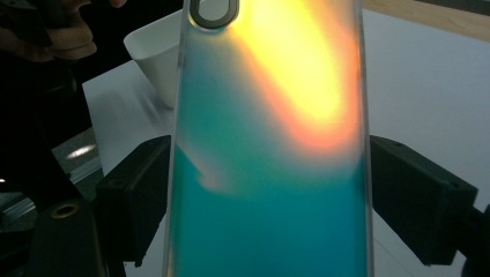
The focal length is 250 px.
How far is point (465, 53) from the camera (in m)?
0.318
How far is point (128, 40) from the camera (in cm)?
36.0
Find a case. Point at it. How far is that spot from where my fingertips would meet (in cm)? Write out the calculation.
Where the fingertips would meet: pixel (264, 152), depth ≈ 11.2 cm
Case: pixel (272, 173), depth ≈ 7.7 cm
Forward = object depth - fingertip depth = 7.7 - 11.2 = -3.5 cm
Right of the fingertips ≈ 0.0 cm
Down from the fingertips ≈ 0.4 cm
Total distance = sqrt(forward^2 + right^2 + down^2) = sqrt((-3.5)^2 + 0.0^2 + 0.4^2) = 3.5 cm
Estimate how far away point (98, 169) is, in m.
1.361
